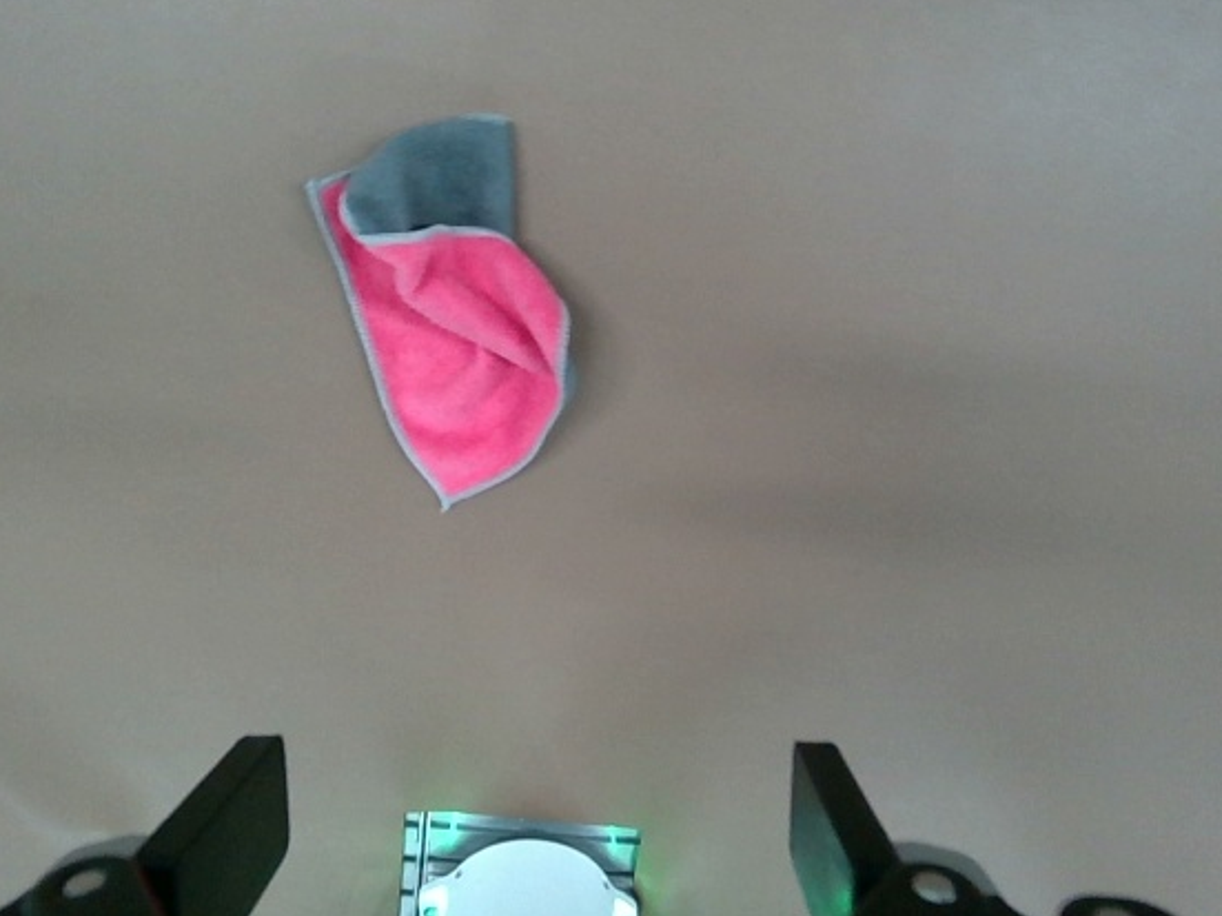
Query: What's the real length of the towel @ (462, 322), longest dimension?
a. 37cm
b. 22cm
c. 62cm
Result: b.
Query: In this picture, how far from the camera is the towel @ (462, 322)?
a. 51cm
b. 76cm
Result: a.
